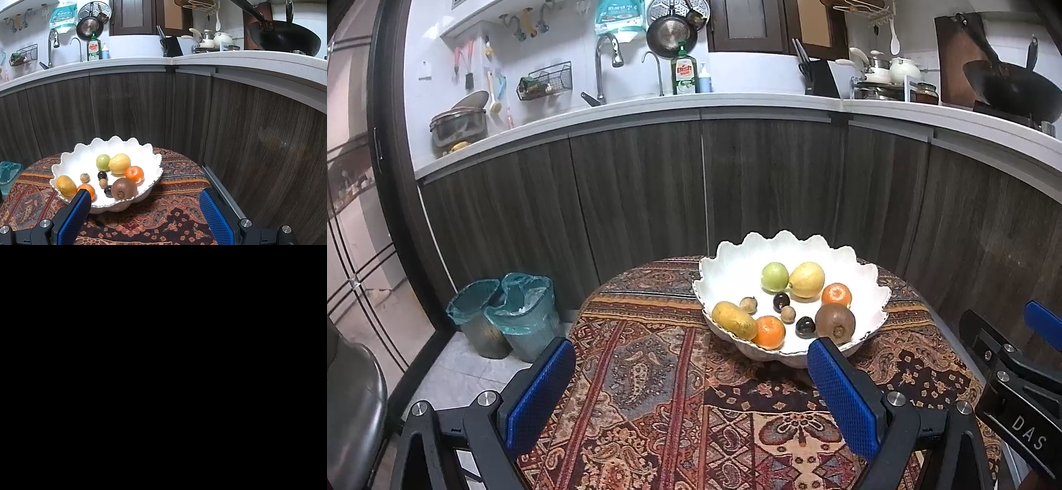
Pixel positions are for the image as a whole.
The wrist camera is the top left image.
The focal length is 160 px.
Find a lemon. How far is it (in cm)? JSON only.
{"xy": [119, 163], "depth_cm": 41.5}
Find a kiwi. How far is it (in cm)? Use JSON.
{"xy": [124, 188], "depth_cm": 32.4}
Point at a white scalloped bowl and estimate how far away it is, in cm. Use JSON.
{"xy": [80, 151], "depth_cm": 46.6}
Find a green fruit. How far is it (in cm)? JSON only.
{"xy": [103, 161], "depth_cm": 43.5}
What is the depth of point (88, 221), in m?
0.30
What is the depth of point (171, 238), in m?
0.26
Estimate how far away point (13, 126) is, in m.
0.76
